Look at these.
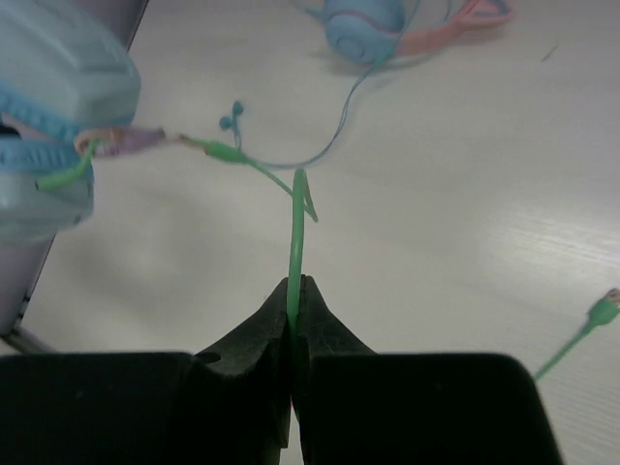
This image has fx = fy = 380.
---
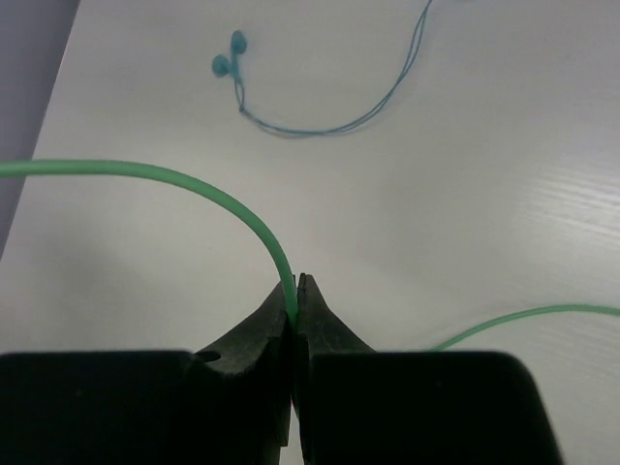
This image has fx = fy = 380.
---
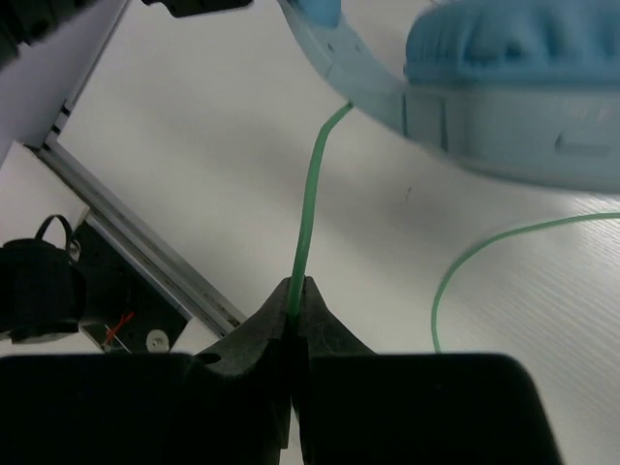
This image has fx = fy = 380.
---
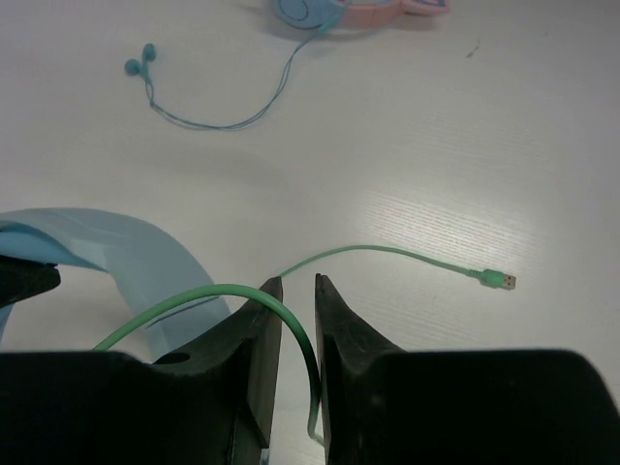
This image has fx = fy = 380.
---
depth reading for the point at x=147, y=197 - 41 cm
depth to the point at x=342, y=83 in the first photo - 46 cm
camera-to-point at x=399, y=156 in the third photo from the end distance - 26 cm
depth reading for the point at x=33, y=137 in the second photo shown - 54 cm
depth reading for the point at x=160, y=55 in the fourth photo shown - 44 cm
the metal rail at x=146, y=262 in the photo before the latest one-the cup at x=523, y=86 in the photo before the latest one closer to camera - the cup
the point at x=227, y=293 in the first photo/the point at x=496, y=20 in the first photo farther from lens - the point at x=227, y=293 in the first photo
